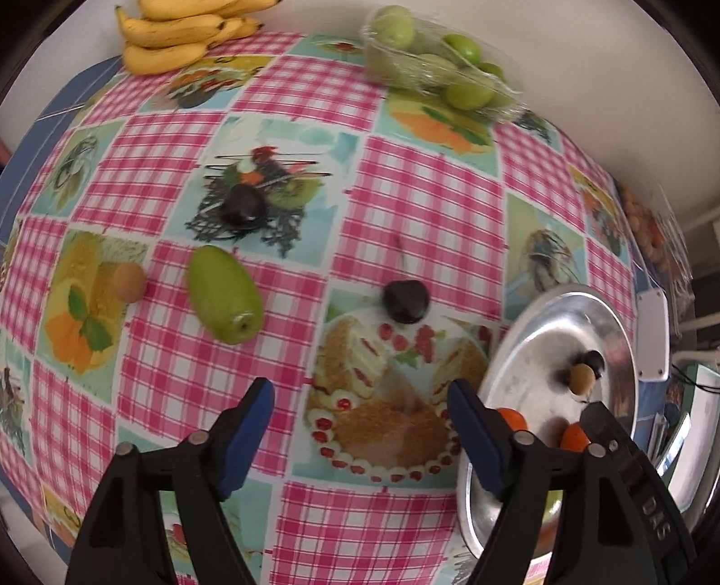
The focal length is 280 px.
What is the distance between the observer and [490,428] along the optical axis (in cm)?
7.4

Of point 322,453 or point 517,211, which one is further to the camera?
point 517,211

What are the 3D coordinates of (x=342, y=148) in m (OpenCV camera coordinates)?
(-0.013, -0.110, 0.191)

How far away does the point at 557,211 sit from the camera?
22.2 cm

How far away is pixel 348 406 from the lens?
0.492ft

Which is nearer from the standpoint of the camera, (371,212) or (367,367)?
(367,367)

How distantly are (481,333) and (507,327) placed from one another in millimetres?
25

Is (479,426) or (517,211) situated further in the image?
(517,211)

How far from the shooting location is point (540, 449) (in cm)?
6.1

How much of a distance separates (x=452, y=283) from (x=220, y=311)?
14.3 cm

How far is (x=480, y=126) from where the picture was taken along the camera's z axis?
23.4cm

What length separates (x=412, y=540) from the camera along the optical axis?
0.426ft

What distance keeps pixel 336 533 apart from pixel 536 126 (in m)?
0.473

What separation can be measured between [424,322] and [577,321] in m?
0.148

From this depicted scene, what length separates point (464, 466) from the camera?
4.70 inches

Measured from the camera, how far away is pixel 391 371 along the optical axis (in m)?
0.159

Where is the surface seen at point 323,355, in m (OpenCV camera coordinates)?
(-0.021, 0.036, 0.155)

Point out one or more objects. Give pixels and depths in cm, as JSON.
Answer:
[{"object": "checked tablecloth", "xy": [405, 189], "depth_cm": 19.1}]
